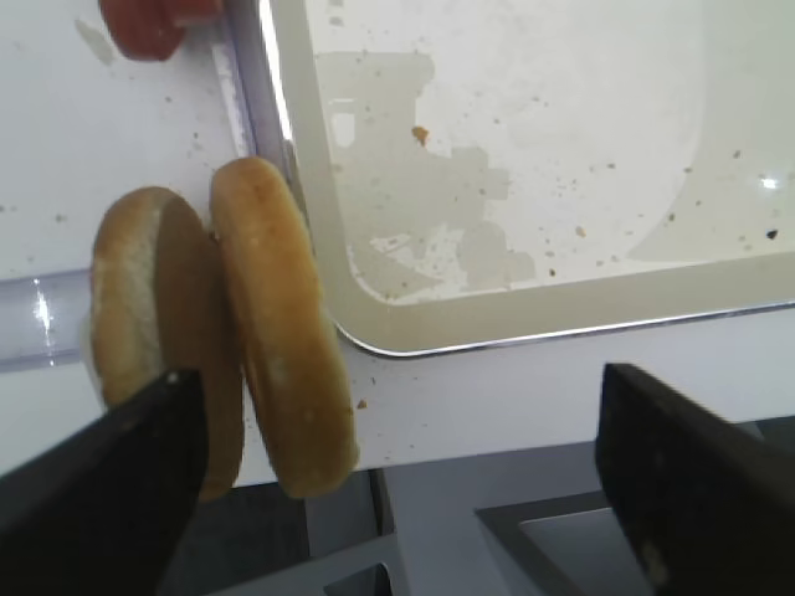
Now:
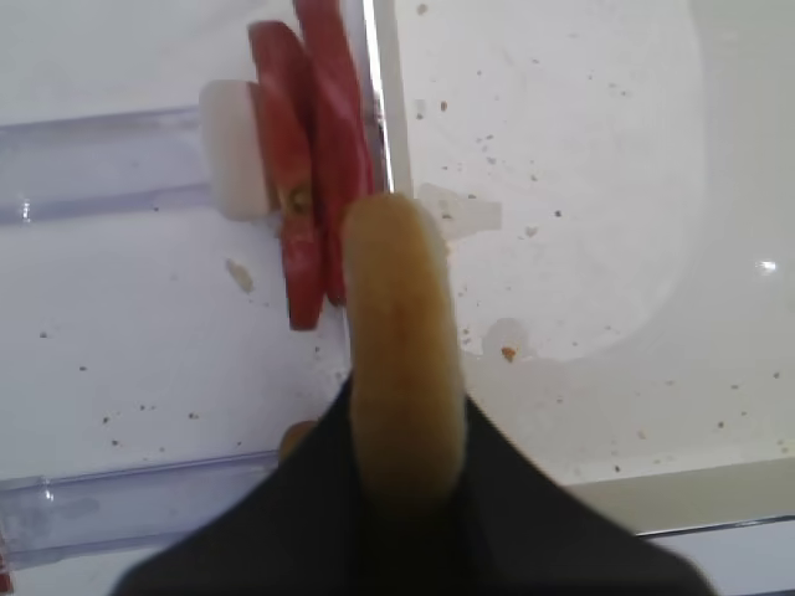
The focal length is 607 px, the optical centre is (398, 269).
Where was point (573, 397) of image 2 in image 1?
[498, 187]
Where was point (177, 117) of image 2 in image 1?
out of view
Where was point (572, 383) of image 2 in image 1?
[496, 169]
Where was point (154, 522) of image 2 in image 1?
[34, 346]
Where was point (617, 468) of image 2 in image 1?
[552, 272]
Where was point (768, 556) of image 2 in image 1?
[733, 378]
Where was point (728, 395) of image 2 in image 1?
[680, 179]
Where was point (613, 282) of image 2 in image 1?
[539, 38]
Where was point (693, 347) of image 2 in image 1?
[637, 119]
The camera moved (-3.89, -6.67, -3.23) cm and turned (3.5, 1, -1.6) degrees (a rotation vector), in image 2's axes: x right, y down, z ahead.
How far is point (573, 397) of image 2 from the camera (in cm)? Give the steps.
Match in image 1: (498, 187)
Lens distortion: small
Corrected for the turn = (498, 187) rotated by (-3.5, -1, 1.6) degrees = (488, 227)
Disparity in y = 227 - 397 = -170 px
Pixels from centre = 227 - 269 = -42 px
Depth = (focal length * move down - pixels from centre * move ahead) / disparity = (607 * (-6.67) - (-42) * (-3.23)) / (-170) = (-4048.69 - 135.66) / (-170) = -4184.35 / (-170) = 24.6 cm
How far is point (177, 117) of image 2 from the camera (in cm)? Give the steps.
Match in image 1: out of view, so can't triangulate
Estimated depth ~ 21.8 cm
